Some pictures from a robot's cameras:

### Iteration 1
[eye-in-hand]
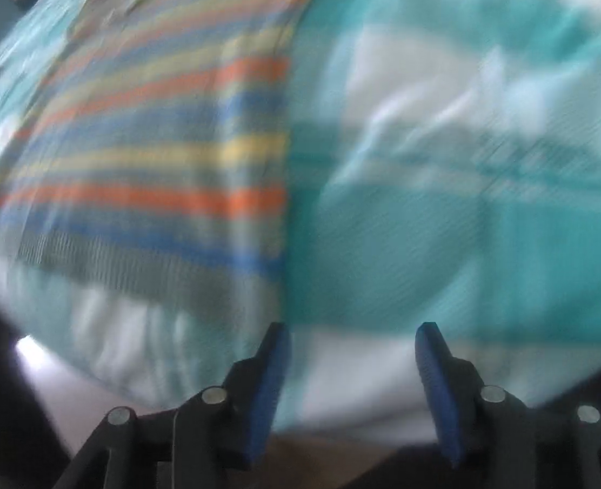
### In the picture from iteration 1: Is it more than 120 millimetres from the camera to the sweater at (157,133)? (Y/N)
Y


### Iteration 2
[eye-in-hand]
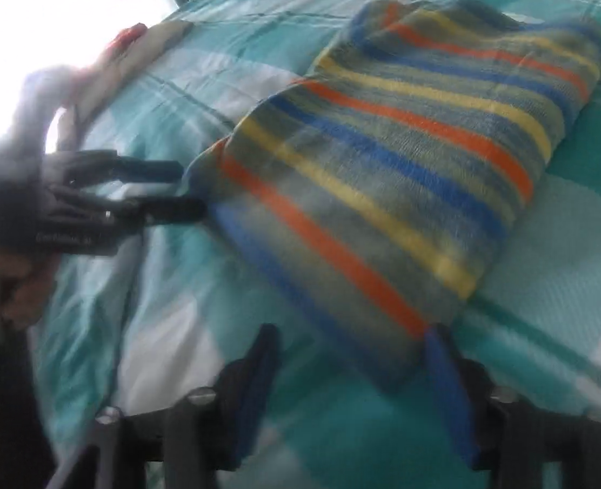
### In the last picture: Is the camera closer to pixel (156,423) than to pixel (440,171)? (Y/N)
Y

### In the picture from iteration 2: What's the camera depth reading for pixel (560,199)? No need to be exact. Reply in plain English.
Seen from the camera, pixel (560,199) lies at a depth of 120 millimetres.

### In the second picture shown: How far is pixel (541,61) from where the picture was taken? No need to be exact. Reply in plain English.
The range from the camera to pixel (541,61) is 133 millimetres.

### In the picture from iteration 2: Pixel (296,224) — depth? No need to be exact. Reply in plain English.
Pixel (296,224) sits 154 millimetres from the camera.

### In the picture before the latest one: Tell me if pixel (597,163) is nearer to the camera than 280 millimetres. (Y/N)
Y

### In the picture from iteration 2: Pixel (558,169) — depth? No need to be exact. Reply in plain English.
Pixel (558,169) appears at a camera distance of 127 millimetres.

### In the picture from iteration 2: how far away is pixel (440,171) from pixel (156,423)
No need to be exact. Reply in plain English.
Taking depth into account, pixel (156,423) and pixel (440,171) are 135 millimetres apart.

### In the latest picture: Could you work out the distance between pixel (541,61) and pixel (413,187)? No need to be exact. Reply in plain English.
The real-world distance between pixel (541,61) and pixel (413,187) is approximately 120 millimetres.

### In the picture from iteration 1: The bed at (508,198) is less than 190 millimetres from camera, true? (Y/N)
Y

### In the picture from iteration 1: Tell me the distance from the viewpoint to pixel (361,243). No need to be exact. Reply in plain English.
The camera is separated from pixel (361,243) by 145 millimetres.

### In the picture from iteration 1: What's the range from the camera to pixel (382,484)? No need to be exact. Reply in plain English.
The z-distance from the camera to pixel (382,484) is 114 millimetres.

